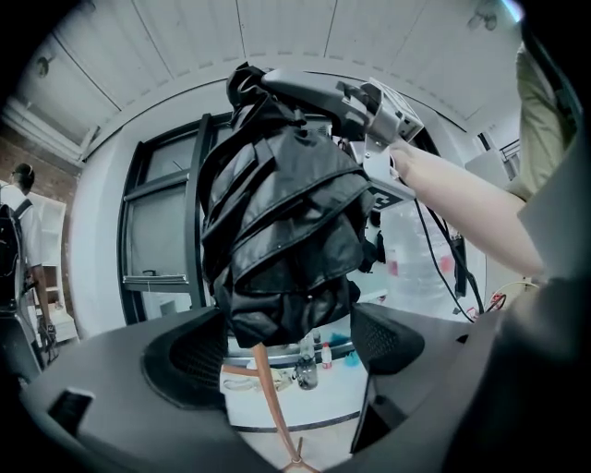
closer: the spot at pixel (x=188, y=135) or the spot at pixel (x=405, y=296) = The spot at pixel (x=405, y=296).
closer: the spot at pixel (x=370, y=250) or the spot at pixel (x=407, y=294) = The spot at pixel (x=407, y=294).
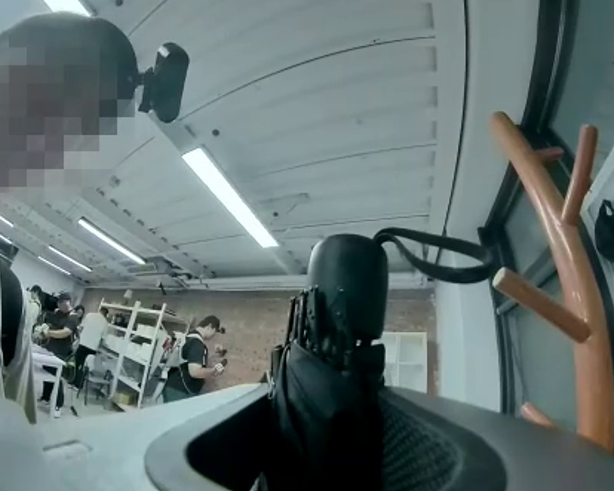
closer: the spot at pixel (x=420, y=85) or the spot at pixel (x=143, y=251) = The spot at pixel (x=420, y=85).
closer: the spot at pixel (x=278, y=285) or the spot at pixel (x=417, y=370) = The spot at pixel (x=417, y=370).
